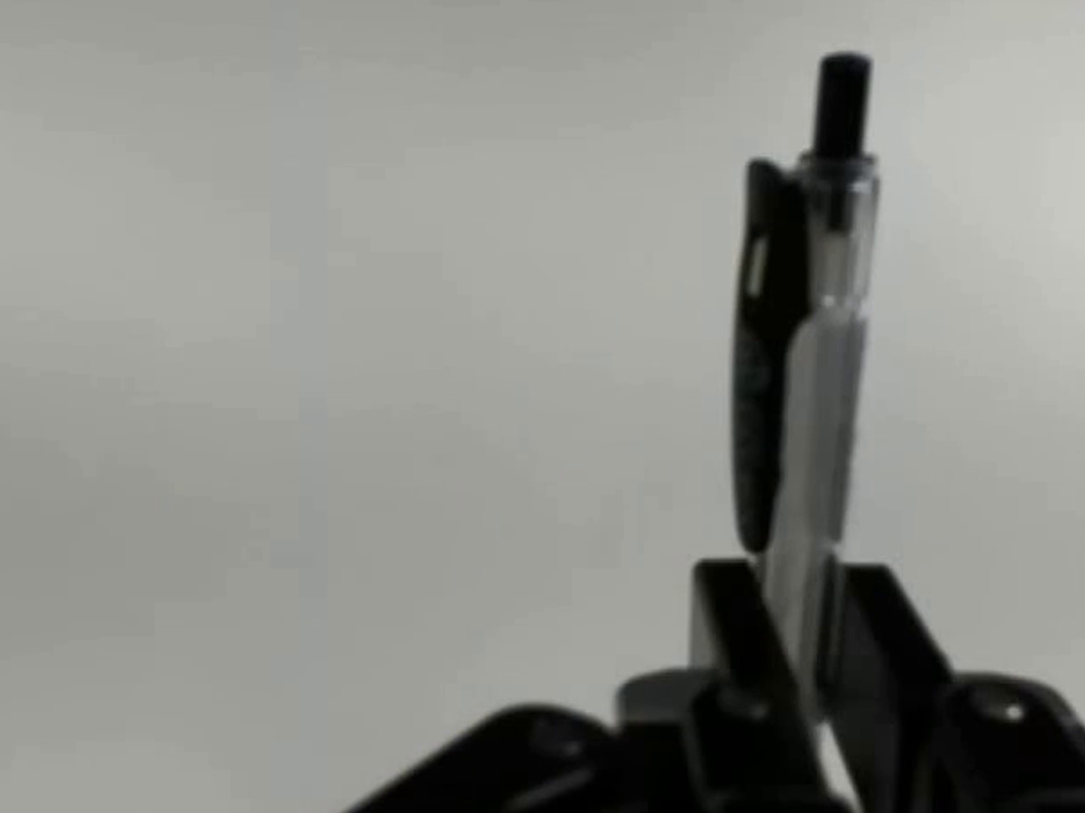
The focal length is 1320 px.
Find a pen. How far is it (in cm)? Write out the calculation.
Position in the image: (810, 223)
Edge pixels: (733, 362), (859, 373)
Size in pixels = √((859 − 733)² + (373 − 362)²) = 126 px
Physical size ≈ 1.6 cm
Depth = focal length × physical size ÷ size in pixels = 1320 × 1.6 ÷ 126 = 16.8 cm
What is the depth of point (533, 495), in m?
0.379
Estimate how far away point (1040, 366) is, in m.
0.407
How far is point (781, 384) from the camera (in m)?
0.160
